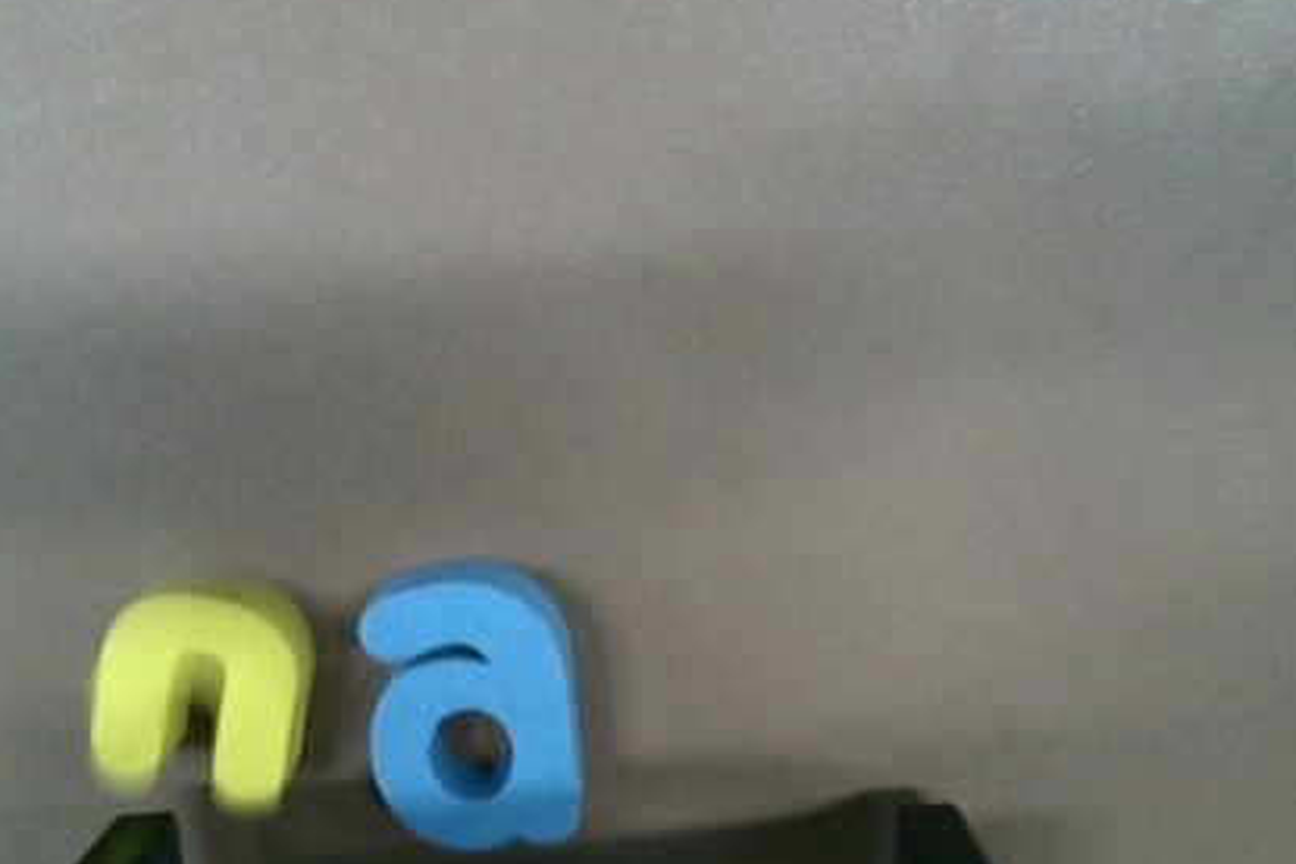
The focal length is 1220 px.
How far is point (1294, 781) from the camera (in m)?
0.146
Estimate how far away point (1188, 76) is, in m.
0.132
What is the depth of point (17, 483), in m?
0.144
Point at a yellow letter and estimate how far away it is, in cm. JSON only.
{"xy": [217, 643], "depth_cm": 13.7}
